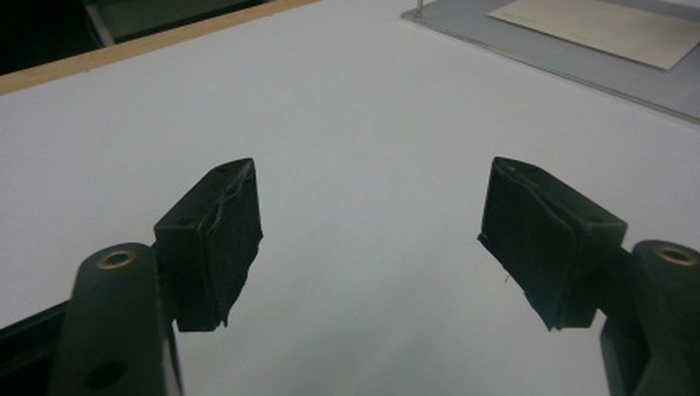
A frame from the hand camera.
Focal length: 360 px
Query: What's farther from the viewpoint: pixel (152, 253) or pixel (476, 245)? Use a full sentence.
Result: Ranking pixel (152, 253) and pixel (476, 245) by depth, the farther comes out as pixel (476, 245).
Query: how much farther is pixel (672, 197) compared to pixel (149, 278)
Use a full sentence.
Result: The extra depth of pixel (672, 197) over pixel (149, 278) is 13.9cm.
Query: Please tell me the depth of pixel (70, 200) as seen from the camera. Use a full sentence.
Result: The distance from the camera to pixel (70, 200) is 21.3cm.
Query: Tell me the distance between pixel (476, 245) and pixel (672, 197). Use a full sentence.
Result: The Euclidean distance from pixel (476, 245) to pixel (672, 197) measures 12.6cm.
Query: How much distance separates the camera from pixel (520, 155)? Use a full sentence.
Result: Pixel (520, 155) has a depth from the camera of 23.4cm.
